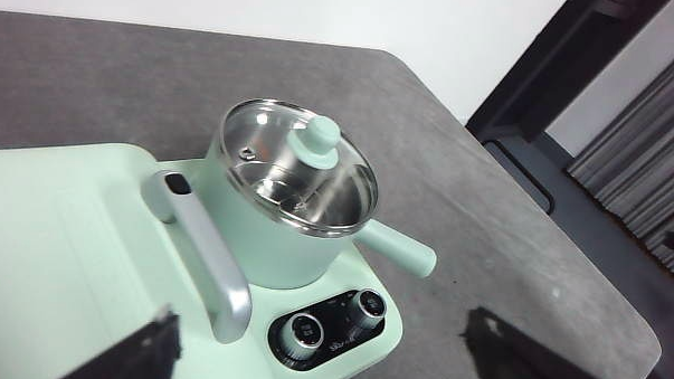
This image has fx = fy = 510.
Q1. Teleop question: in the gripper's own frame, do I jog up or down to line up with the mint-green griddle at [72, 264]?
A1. Down

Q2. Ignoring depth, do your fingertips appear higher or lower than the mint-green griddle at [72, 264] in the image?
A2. Lower

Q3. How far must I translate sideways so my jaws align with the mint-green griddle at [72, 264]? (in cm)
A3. Left by 17.0 centimeters

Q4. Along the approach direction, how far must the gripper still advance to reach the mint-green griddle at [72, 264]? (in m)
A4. Approx. 0.200 meters

